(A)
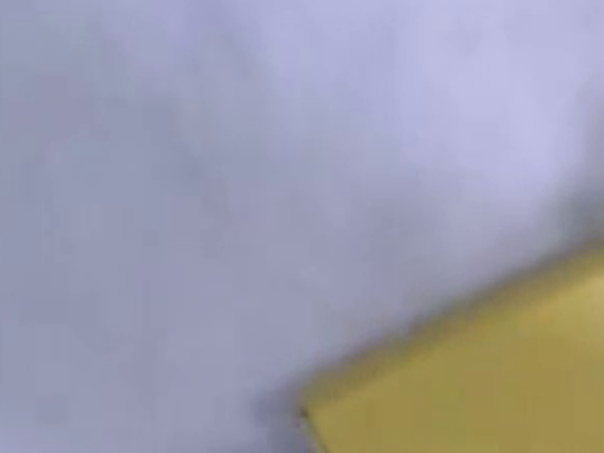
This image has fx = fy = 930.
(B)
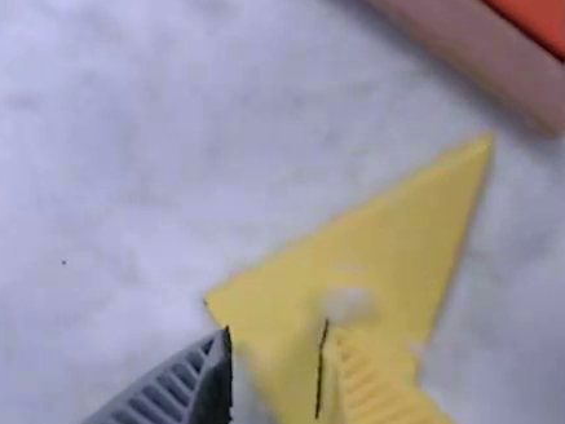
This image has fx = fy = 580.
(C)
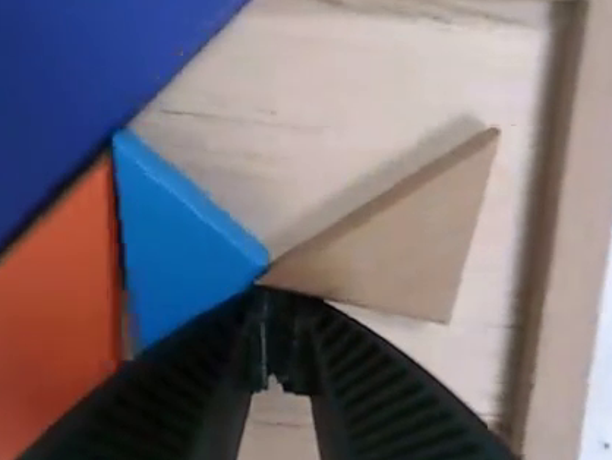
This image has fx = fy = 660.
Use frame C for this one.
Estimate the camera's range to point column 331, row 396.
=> Somewhere near 3.9 inches.
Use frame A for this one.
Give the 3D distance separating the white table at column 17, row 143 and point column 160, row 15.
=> The distance is about 0.9 inches.
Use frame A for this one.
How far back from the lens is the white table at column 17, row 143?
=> The depth is 4.7 inches.
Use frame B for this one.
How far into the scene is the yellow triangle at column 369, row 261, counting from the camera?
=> Roughly 4.8 inches from the viewpoint.
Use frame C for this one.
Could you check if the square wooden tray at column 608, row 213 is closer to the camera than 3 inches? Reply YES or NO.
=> NO
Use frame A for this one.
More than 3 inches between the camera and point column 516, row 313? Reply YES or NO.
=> YES
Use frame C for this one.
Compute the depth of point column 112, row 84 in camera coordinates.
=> 4.5 inches or so.
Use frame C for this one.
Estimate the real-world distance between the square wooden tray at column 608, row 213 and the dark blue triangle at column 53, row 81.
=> The distance is about 4.0 inches.
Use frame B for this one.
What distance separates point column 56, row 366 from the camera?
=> Somewhere near 5.5 inches.
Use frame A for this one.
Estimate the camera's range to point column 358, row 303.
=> 4.7 inches from the camera.
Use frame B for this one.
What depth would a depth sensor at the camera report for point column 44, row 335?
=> Roughly 5.4 inches.
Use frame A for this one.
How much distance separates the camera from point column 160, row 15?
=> I'd estimate 4.5 inches.
